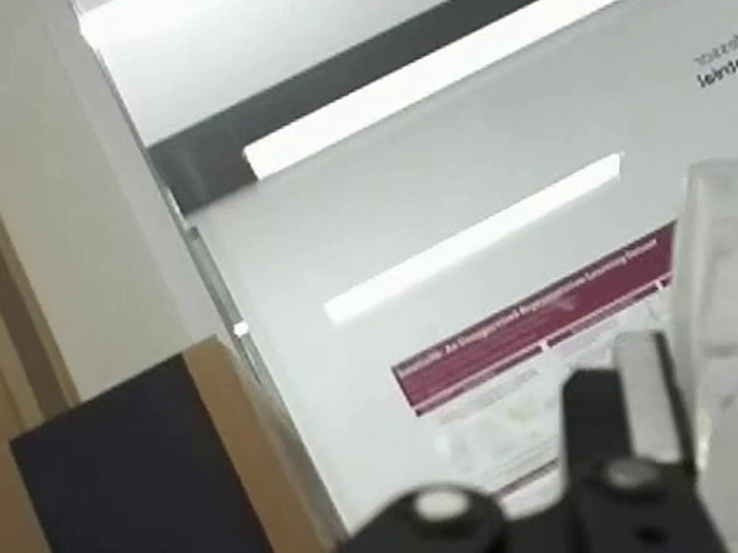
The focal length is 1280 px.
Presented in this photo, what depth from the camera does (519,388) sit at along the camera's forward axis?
2.35 meters

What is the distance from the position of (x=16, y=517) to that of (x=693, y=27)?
1.95 meters

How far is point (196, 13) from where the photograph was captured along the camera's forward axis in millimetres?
2395

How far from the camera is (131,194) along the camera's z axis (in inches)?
67.22

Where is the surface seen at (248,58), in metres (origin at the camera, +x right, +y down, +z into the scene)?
(-0.215, -0.399, 2.376)

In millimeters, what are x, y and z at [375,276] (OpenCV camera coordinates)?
(16, 0, 2437)

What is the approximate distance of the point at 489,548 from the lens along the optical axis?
4.50 inches

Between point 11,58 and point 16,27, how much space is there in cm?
5.3

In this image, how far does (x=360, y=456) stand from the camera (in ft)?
7.68

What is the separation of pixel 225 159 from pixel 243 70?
0.17 m

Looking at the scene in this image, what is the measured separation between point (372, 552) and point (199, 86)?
2.31 metres

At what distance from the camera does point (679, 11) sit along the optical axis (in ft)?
8.31

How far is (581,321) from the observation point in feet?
7.76

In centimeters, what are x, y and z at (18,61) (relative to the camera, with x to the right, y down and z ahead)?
(-47.6, -29.5, 182.6)

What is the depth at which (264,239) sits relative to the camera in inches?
97.50

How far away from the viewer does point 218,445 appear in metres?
0.92

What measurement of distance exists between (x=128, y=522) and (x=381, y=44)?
5.189ft
